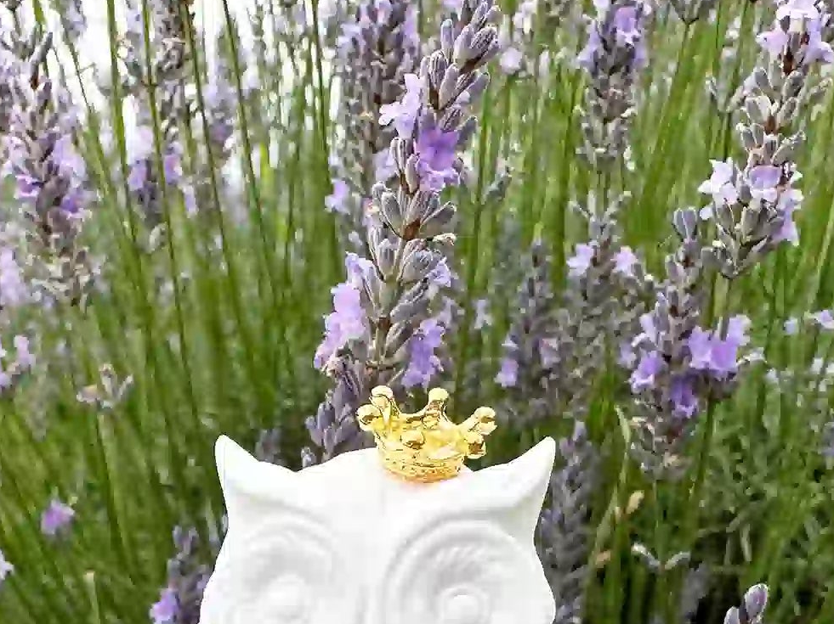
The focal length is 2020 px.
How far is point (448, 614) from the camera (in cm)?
28.6
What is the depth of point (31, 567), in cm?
41.3
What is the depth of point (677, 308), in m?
0.344
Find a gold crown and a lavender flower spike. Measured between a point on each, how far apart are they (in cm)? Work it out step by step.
Gold crown: at (424, 435), depth ≈ 28.7 cm
Lavender flower spike: at (409, 222), depth ≈ 29.3 cm
Difference in the image plane ≈ 3.1 cm
Depth difference = 29.3 − 28.7 = 0.6 cm
Straight-line distance = √(difference in the image plane² + depth difference²) = √(3.1² + 0.6²) = 3.2 cm
